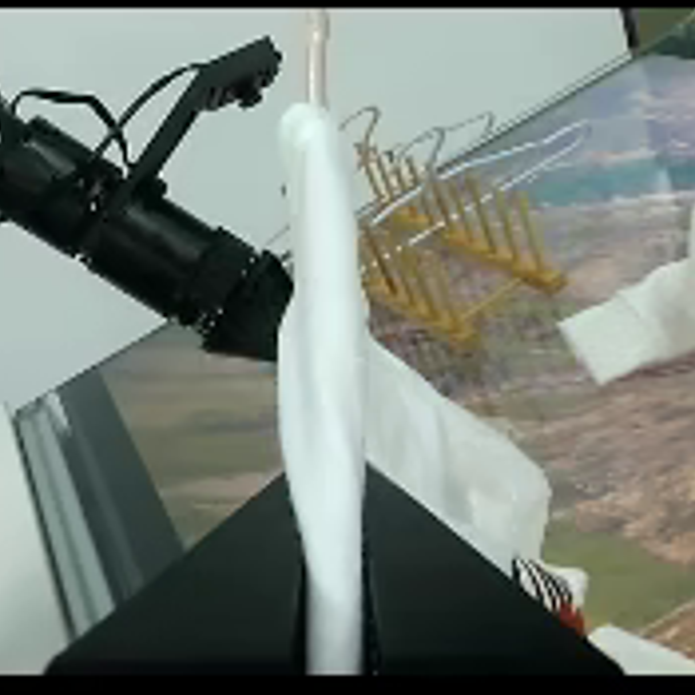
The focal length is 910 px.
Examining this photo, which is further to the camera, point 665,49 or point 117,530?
point 665,49

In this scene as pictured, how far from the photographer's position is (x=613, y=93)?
1273 millimetres

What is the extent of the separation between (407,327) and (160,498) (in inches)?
12.05

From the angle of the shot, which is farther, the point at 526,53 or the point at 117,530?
the point at 526,53

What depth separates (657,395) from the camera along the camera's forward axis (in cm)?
72.6

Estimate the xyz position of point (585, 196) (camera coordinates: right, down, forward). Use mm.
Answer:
(270, -171, 1050)

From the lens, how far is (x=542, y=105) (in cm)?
131.6

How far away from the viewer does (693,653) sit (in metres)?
0.53

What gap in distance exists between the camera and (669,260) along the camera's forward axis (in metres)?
0.88

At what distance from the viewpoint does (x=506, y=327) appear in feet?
2.92

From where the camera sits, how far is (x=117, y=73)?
1064 mm

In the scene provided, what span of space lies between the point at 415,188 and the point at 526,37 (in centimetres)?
29.6

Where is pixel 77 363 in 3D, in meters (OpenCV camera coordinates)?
(-0.349, 0.020, 1.170)

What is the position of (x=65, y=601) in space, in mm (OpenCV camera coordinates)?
(-247, 223, 786)

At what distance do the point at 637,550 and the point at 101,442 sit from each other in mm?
603

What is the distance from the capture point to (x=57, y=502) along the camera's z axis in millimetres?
923

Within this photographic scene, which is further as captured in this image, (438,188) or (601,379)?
(438,188)

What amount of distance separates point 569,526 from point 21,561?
51.7 cm

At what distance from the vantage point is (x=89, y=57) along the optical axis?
1047mm

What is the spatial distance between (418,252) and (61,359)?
0.47 m

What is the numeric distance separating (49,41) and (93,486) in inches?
19.64
